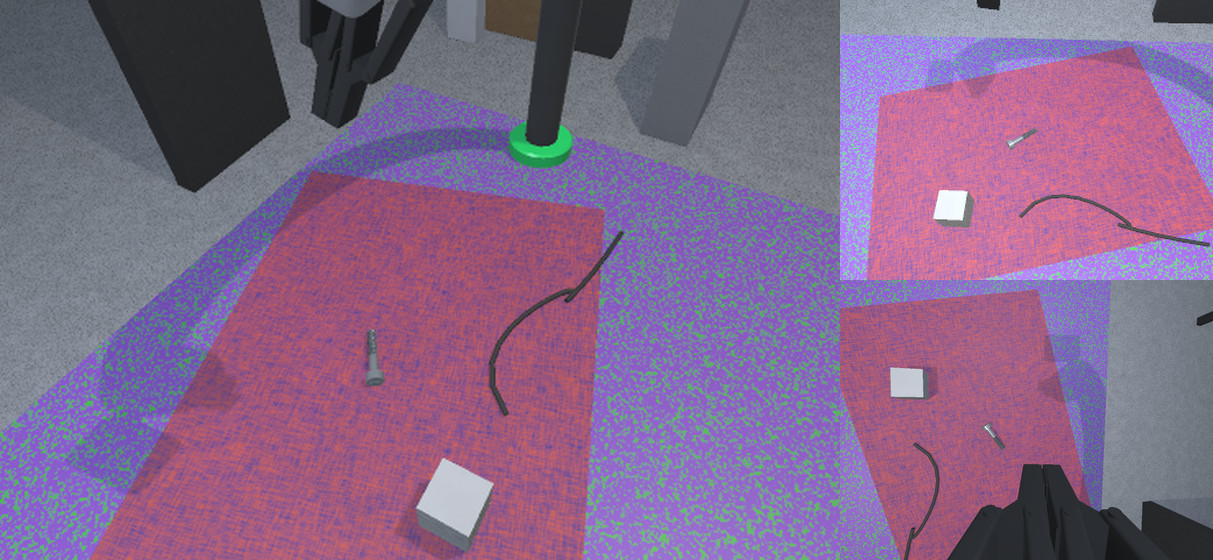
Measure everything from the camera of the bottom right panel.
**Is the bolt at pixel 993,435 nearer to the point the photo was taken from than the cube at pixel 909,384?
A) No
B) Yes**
A

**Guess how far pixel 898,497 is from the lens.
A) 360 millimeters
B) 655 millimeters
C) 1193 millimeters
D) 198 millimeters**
A

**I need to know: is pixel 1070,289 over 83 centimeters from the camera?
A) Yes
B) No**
B

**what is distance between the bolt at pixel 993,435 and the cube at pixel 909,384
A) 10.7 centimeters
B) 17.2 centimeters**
B

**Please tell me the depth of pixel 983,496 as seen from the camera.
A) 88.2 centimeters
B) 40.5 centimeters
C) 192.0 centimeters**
B

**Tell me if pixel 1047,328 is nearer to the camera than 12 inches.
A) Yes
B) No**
B

